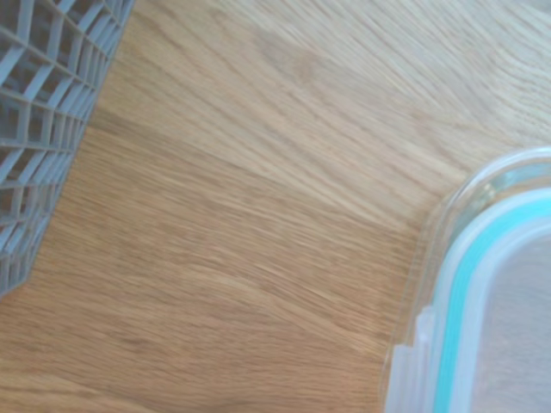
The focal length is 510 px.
How far away from the viewer does the lid at (x=482, y=292) sit? Roughly is fine. Tell me briefly.
Answer: Its depth is about 208 millimetres.
What's the camera's distance to the spot at (x=485, y=315)? Roughly is fine. Tell me briefly.
Answer: About 210 millimetres from the camera.
Which is nearer to the camera, would you say: the spot at (x=21, y=348) or the spot at (x=77, y=46)? Tell me briefly.
Answer: The spot at (x=77, y=46).
How far are the lid at (x=482, y=292) and the spot at (x=37, y=385) from each other? Roughly is fine. Tell me briefly.
Answer: Estimated: 177 millimetres.
At what distance from the camera does the spot at (x=178, y=126) appear? Roughly is fine. Tell me briefly.
Answer: Roughly 198 millimetres from the viewpoint.
